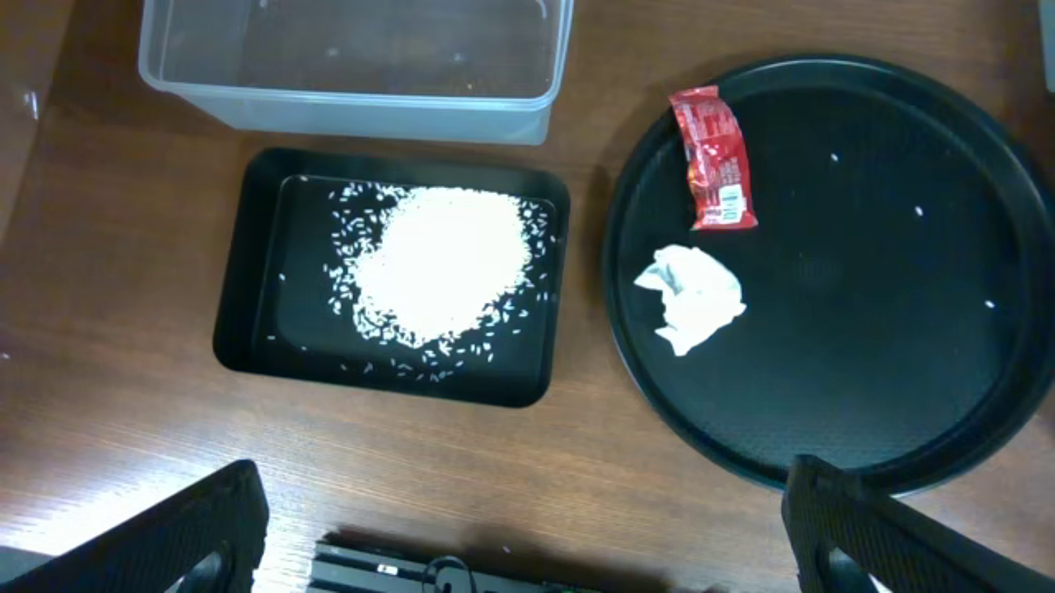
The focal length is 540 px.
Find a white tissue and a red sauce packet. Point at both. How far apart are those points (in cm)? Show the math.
White tissue: pixel (686, 274), depth ≈ 42.1 cm
Red sauce packet: pixel (716, 154), depth ≈ 43.0 cm
Difference in the image plane ≈ 10.1 cm
Depth difference = 43.0 − 42.1 = 0.9 cm
Straight-line distance = √(difference in the image plane² + depth difference²) = √(10.1² + 0.9²) = 10.1 cm
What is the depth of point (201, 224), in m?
0.48
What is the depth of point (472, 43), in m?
0.49
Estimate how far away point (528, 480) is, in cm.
43.1
